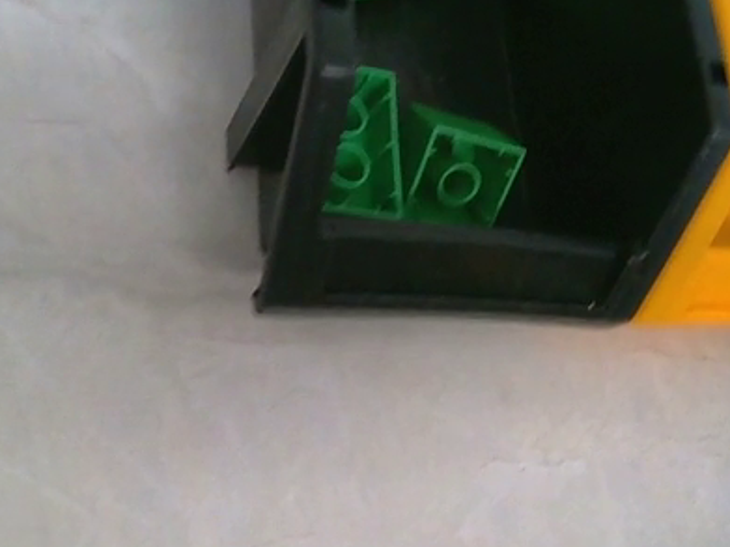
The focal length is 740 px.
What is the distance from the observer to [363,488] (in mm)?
212

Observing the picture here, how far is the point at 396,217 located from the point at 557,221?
0.07 meters

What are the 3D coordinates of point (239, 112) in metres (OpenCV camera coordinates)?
(-0.036, -0.046, 0.213)

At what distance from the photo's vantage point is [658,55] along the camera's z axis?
0.723 ft

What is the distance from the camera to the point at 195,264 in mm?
212

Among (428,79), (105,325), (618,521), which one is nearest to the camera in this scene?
(105,325)

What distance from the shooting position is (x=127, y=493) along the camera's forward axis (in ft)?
0.60

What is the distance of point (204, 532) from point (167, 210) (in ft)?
0.30

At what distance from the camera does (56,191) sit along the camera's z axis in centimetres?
20.1

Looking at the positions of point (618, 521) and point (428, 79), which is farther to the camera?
point (428, 79)

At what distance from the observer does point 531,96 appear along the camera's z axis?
27.2 cm

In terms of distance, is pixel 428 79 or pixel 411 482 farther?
pixel 428 79

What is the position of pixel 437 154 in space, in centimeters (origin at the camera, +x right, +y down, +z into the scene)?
(2.2, -3.6, 23.1)

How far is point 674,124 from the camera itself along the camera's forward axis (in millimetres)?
212

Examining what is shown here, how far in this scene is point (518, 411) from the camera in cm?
24.4

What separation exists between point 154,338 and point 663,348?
187mm

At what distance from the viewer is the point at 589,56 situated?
0.809 feet

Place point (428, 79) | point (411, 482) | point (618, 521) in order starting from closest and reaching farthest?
point (411, 482)
point (618, 521)
point (428, 79)

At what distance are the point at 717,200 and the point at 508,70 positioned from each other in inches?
3.92

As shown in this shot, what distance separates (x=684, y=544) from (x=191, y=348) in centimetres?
18.4

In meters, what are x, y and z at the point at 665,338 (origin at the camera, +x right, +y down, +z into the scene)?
(0.112, 0.025, 0.281)

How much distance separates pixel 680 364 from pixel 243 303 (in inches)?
6.65

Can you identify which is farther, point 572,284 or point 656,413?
point 656,413
